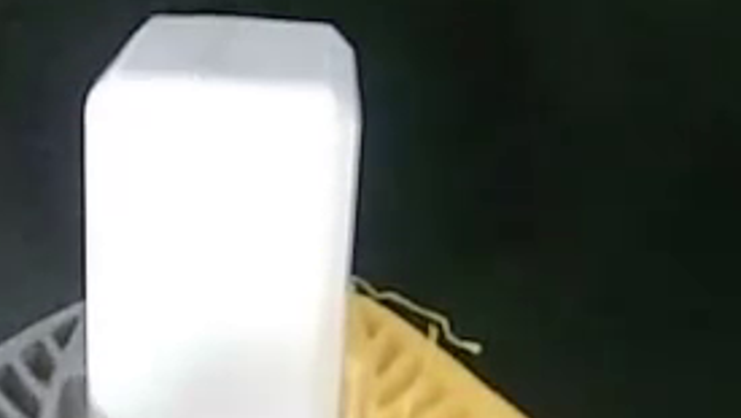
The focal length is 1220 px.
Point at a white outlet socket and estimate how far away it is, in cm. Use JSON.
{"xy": [216, 276], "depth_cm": 9.8}
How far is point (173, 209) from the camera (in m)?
0.10
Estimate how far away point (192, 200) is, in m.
0.10
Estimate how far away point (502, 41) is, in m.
0.12
